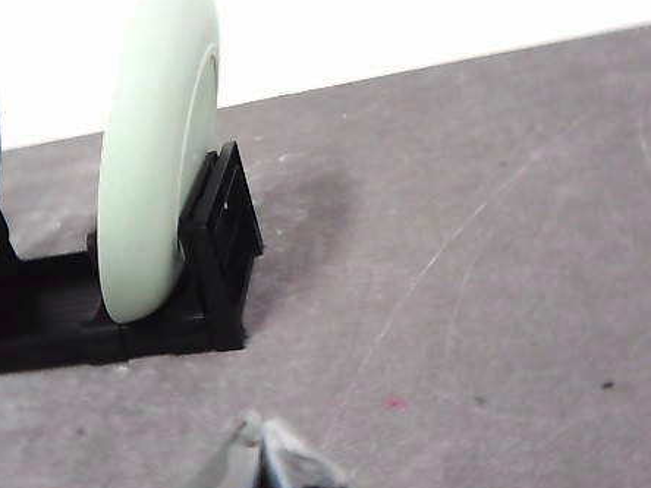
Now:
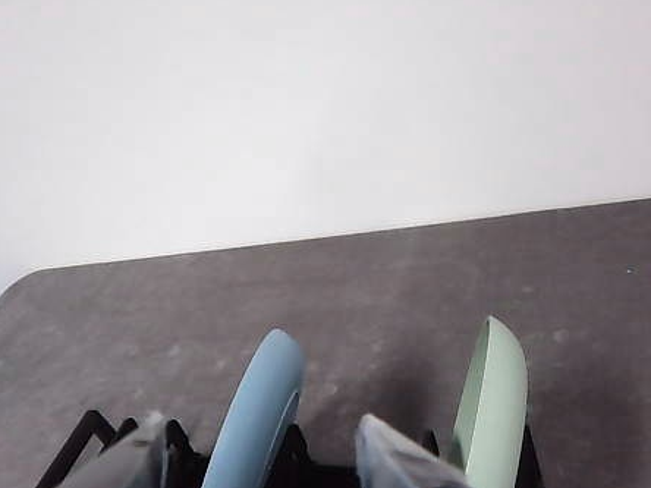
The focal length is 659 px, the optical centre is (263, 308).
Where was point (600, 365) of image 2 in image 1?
[318, 167]
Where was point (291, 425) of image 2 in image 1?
out of view
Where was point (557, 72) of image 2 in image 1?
out of view
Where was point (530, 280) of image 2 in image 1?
[260, 132]
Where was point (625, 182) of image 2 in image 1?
[341, 63]
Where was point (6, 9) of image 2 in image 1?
out of view
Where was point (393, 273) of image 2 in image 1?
hidden
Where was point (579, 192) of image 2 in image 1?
[305, 75]
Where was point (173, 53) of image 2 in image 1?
out of view
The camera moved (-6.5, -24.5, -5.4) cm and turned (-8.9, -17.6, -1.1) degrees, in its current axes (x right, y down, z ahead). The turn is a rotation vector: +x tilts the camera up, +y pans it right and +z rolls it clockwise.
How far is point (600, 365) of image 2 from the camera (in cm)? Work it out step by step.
Same point in image 1: (318, 167)
Lens distortion: small
With the camera's turn undone = (318, 167) rotated by (8.9, 17.6, 1.1) degrees = (547, 41)
Disparity in y = 41 - 365 = -324 px
Pixels from centre = 41 - 308 = -267 px
Depth = (focal length * move down - pixels from centre * move ahead) / disparity = (659 * (-24.5) - (-267) * (-5.4)) / (-324) = (-16145.5 - 1441.8) / (-324) = -17587.3 / (-324) = 54.3 cm
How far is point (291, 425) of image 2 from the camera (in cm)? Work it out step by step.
Same point in image 1: out of view, so can't triangulate
Depth ≈ 51.8 cm
